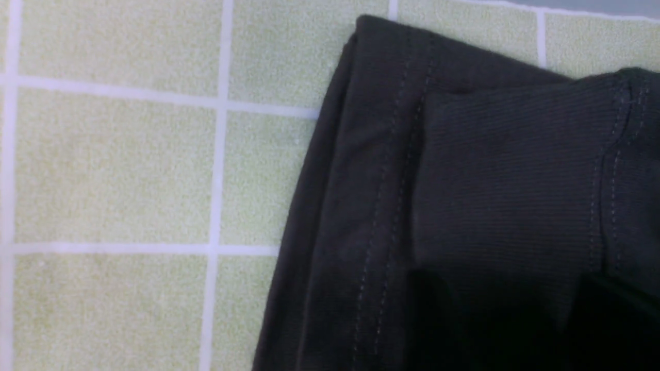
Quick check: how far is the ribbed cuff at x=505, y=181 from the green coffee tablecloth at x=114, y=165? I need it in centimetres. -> They're about 9.6 cm apart.
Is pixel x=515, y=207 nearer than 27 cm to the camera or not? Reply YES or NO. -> YES
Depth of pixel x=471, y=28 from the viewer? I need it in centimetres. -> That's 13.1 cm.
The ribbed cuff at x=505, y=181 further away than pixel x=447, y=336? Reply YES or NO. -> YES
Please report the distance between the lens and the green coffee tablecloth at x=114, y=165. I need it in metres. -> Maybe 0.114 m.
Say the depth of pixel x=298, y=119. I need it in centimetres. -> It's about 12.2 cm away.
